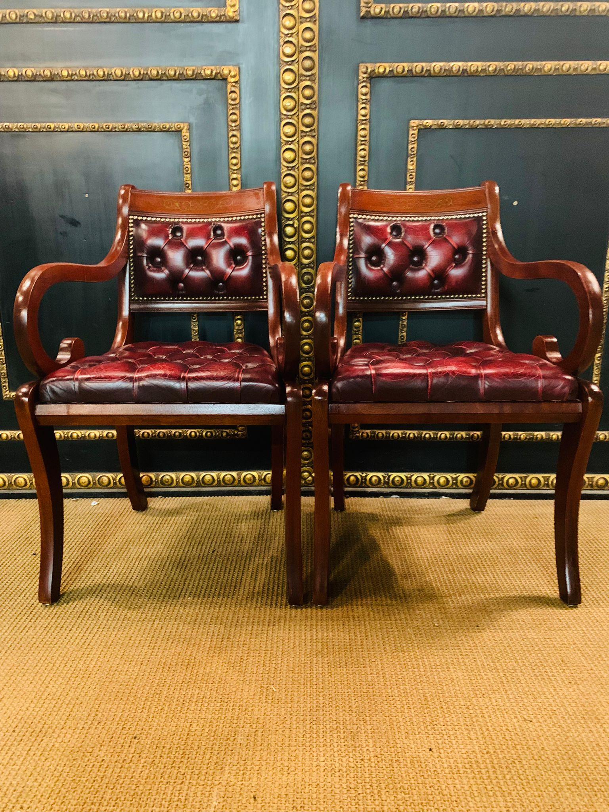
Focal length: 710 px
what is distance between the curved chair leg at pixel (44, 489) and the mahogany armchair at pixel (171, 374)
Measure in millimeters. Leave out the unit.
379
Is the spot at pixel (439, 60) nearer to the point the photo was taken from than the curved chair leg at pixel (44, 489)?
No.
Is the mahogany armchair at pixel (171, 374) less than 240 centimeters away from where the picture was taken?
Yes.
